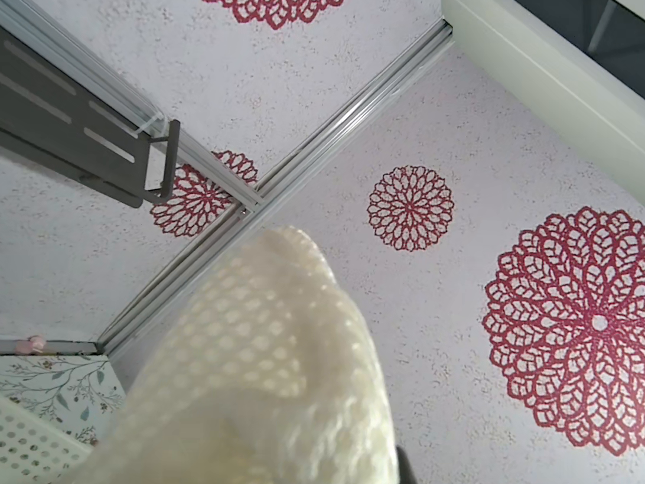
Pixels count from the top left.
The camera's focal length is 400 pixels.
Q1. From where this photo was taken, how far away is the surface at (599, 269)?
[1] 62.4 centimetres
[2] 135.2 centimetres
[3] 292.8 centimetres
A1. [1] 62.4 centimetres

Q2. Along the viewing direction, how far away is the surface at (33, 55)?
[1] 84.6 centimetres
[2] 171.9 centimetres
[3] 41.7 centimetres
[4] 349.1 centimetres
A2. [3] 41.7 centimetres

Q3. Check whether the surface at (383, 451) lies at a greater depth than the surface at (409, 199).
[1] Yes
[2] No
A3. [2] No

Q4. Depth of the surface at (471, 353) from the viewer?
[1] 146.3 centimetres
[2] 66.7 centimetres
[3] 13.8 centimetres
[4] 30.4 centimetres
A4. [2] 66.7 centimetres

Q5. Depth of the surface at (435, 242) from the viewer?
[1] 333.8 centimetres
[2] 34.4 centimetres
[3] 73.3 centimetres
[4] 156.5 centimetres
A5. [3] 73.3 centimetres

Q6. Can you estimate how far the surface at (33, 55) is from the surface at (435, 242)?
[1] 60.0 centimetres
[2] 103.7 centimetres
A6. [1] 60.0 centimetres

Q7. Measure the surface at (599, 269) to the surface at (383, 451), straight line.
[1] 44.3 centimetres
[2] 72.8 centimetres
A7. [2] 72.8 centimetres

